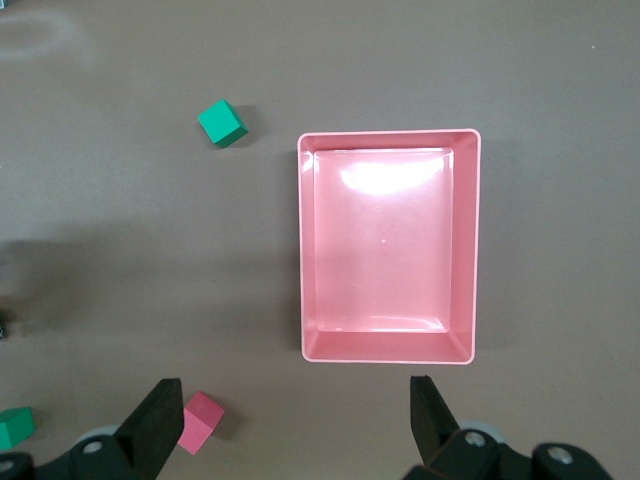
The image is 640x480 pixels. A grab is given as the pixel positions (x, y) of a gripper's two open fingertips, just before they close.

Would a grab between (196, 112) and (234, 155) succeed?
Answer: Yes

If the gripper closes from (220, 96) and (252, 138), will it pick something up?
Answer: Yes

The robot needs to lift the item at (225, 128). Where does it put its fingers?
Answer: [[208, 106], [246, 142]]

